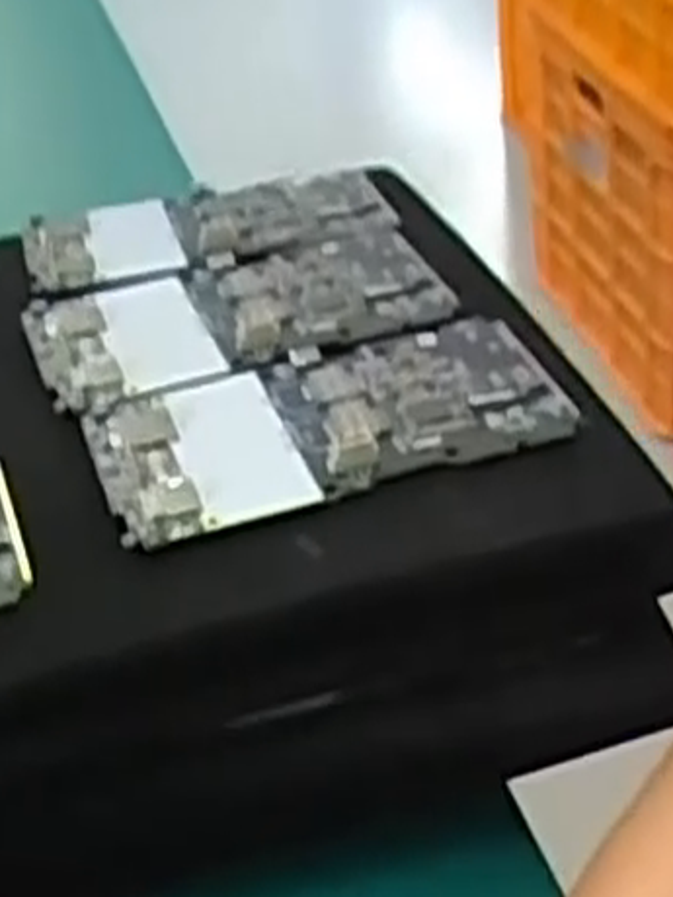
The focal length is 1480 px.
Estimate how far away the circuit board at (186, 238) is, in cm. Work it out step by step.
Endpoints: (25, 264), (385, 197)
Real span: about 13.0 cm
Span in the image = sqrt((385 - 25)^2 + (264 - 197)^2) = 366 px
Depth = focal length * real span / span in the image = 1480 * 13.0 / 366 = 52.6 cm
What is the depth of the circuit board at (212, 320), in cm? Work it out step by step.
Endpoints: (36, 366), (442, 281)
Real span: about 13.2 cm
Span in the image = sqrt((442 - 36)^2 + (366 - 281)^2) = 415 px
Depth = focal length * real span / span in the image = 1480 * 13.2 / 415 = 47.1 cm
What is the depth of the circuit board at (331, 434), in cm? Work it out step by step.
Endpoints: (103, 487), (545, 371)
Real span: about 12.9 cm
Span in the image = sqrt((545 - 103)^2 + (487 - 371)^2) = 457 px
Depth = focal length * real span / span in the image = 1480 * 12.9 / 457 = 41.8 cm
